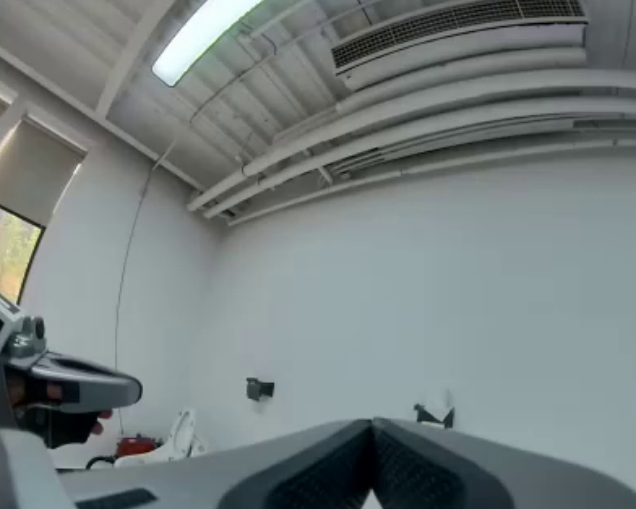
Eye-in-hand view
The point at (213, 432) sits 1.63 m from the camera.
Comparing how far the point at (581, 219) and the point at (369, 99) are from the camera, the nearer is the point at (581, 219).
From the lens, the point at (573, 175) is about 0.85 m away.
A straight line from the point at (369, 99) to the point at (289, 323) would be 1.40 m long.
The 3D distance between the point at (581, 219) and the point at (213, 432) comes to 2.79 m.
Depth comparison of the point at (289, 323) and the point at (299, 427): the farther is the point at (289, 323).
